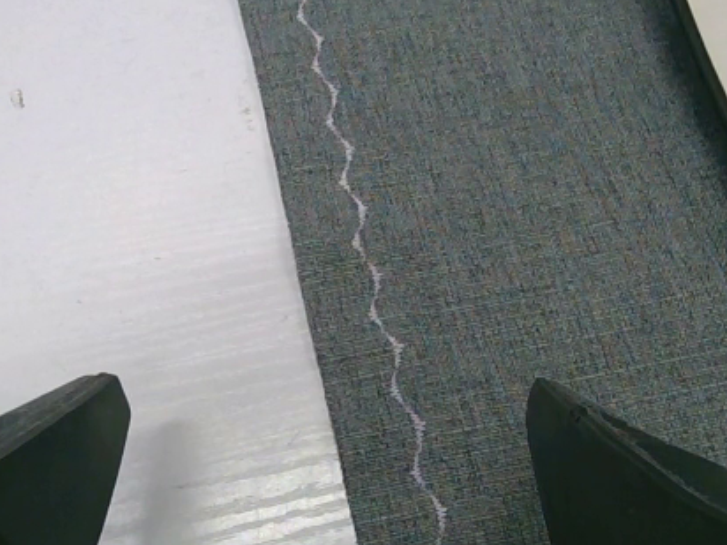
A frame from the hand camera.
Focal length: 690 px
In the actual world, the spot at (133, 124) is how far from the spot at (542, 358)?
A: 141 millimeters B: 200 millimeters
=> A: 141 millimeters
In the actual world, the spot at (701, 364) is how far from the spot at (41, 330)?
A: 321 millimeters B: 180 millimeters
=> B: 180 millimeters
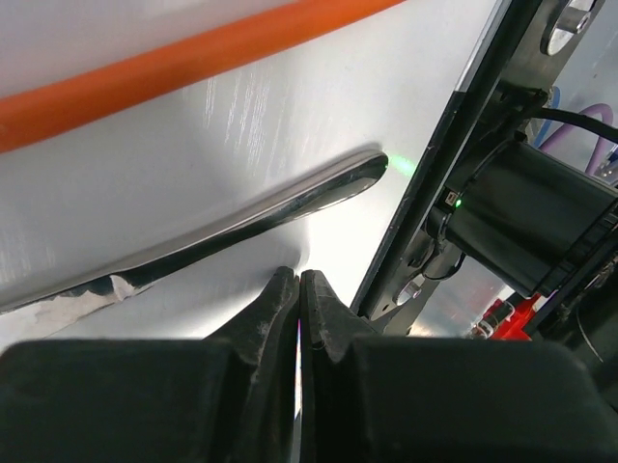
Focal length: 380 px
In the actual world, the spot at (548, 232) is how far from the spot at (154, 21)?
A: 163 millimeters B: 260 millimeters
=> A: 163 millimeters
In the actual world, the spot at (453, 127) is how far from the spot at (51, 239)?
A: 275 millimeters B: 161 millimeters
=> B: 161 millimeters
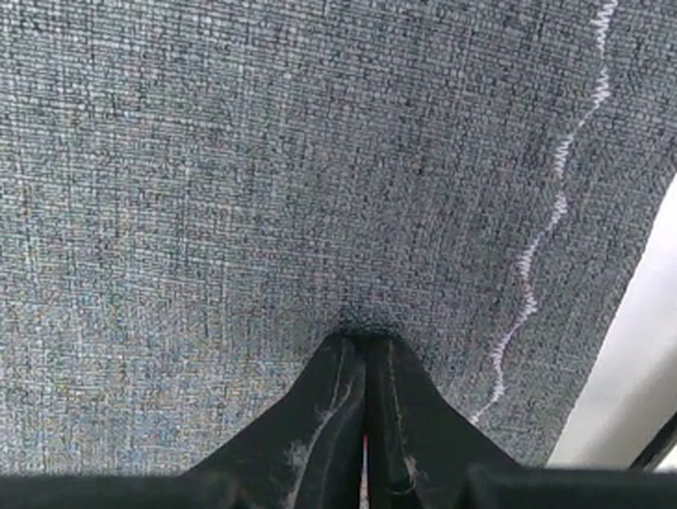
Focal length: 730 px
In the actual world, the spot at (166, 391) is how far from the spot at (594, 184)?
A: 94 millimeters B: 61 millimeters
=> A: 94 millimeters
In the actual world, the spot at (520, 173) is how far from the spot at (462, 130)?
=> 14 millimeters.
